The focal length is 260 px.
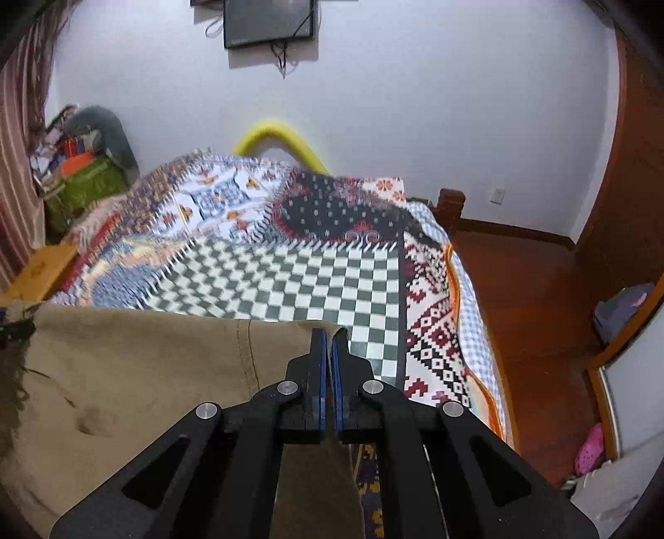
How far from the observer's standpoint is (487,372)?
10.96 inches

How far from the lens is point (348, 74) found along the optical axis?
869mm

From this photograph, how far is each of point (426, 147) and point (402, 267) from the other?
106.4 cm

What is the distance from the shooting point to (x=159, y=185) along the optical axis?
453 millimetres

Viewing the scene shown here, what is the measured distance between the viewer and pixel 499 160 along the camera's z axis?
102.0 cm

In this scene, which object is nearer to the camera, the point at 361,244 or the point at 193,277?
the point at 193,277

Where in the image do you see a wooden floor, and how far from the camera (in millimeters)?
(531, 298), 991 millimeters

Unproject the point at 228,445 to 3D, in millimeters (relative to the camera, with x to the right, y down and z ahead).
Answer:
(-30, 52, 63)

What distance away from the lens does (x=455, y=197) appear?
609 mm

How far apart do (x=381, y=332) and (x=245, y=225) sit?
0.857 ft

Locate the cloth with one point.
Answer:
(145, 365)

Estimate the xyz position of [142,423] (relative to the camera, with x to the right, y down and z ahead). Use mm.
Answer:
(-133, 109, 130)

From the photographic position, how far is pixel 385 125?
1019mm

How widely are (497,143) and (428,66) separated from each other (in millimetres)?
527

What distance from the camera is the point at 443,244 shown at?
362 millimetres

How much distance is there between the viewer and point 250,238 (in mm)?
359

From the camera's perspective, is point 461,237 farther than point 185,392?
Yes

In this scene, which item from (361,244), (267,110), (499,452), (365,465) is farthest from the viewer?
(267,110)

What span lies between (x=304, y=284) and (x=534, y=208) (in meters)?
1.640
